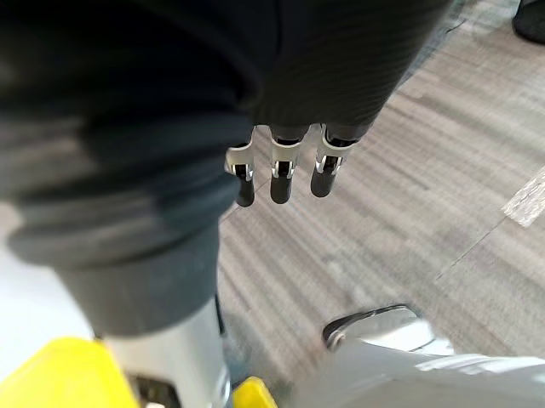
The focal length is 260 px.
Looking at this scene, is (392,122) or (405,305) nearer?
(405,305)

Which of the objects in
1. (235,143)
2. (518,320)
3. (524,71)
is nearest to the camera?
(235,143)

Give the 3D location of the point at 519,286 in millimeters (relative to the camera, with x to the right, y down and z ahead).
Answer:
(452, 128, 445)

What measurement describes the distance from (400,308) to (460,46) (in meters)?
0.697

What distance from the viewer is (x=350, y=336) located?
511 millimetres

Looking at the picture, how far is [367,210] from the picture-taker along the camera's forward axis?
1.944 feet

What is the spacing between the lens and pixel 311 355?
0.523 metres

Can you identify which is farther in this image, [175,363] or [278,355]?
[278,355]

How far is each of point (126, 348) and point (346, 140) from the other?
12.0cm

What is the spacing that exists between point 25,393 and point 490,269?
0.688m

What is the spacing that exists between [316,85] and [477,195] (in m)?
0.625

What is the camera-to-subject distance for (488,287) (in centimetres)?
46.0

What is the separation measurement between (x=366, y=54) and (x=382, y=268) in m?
0.549

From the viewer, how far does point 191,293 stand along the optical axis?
62 millimetres

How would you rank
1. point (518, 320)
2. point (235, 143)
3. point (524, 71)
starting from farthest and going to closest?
point (524, 71) > point (518, 320) > point (235, 143)

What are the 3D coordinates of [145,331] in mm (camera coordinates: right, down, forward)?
(-28, 27, 59)

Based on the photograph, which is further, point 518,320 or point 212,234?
point 518,320

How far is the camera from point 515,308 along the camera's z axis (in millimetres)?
434

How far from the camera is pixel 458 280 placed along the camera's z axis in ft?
1.580

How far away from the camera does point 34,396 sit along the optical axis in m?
0.228

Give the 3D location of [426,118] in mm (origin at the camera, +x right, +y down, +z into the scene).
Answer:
(396, -235, 624)

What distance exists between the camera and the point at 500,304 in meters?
0.445

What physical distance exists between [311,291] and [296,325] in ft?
0.258
